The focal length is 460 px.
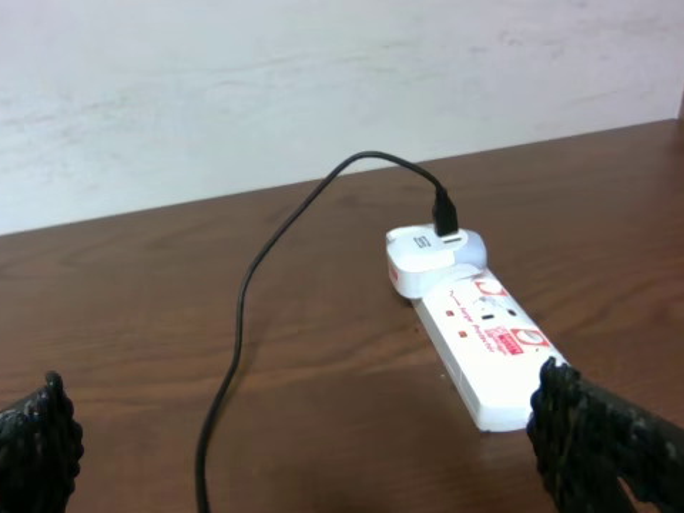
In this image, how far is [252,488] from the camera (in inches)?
10.21

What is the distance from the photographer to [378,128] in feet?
1.99

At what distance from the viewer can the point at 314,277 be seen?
0.43 m

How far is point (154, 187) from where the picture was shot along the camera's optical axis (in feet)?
1.93

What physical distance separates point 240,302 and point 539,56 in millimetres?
485

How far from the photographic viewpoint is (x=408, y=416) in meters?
0.29

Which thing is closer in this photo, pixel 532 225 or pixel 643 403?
pixel 643 403

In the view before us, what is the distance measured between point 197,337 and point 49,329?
15.3cm

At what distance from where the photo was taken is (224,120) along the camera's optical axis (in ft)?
1.85

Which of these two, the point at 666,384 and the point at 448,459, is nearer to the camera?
the point at 448,459

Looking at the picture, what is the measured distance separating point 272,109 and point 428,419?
420 millimetres

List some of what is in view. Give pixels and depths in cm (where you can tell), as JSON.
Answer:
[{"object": "strip", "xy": [485, 335], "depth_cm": 31.0}, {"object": "cable", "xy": [238, 342]}]

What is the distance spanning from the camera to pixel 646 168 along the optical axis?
0.54 m

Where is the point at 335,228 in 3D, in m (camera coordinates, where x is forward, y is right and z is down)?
(0.503, -0.008, -0.030)

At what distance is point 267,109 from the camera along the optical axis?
0.57m

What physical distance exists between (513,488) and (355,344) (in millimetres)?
139

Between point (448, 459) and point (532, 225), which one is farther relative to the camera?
point (532, 225)

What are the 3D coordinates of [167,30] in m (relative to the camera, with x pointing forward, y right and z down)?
(0.500, -0.197, -0.255)
